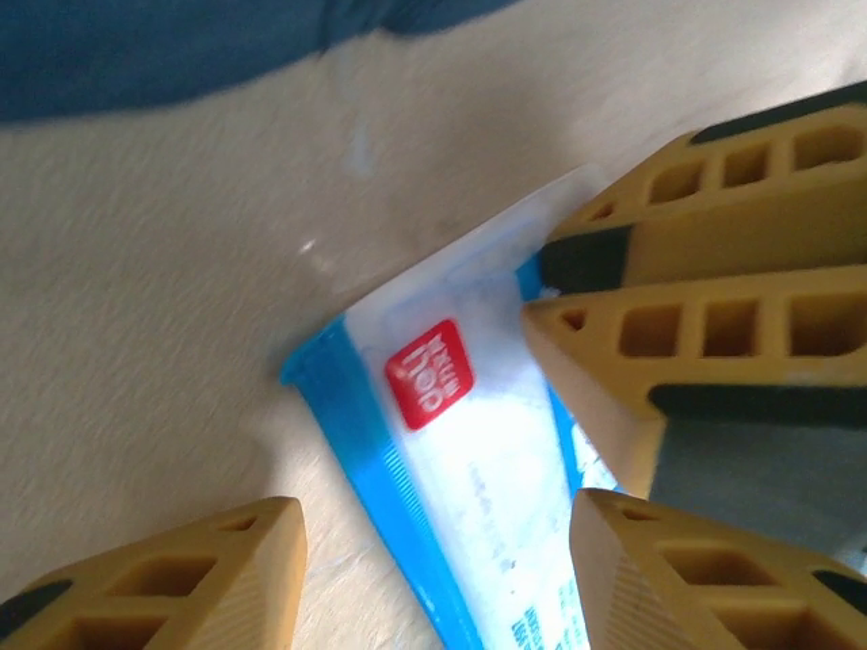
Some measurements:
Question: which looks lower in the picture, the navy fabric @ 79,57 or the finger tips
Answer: the finger tips

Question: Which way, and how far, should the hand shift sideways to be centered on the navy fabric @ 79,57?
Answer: left: 1.6 inches

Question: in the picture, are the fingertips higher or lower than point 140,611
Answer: higher

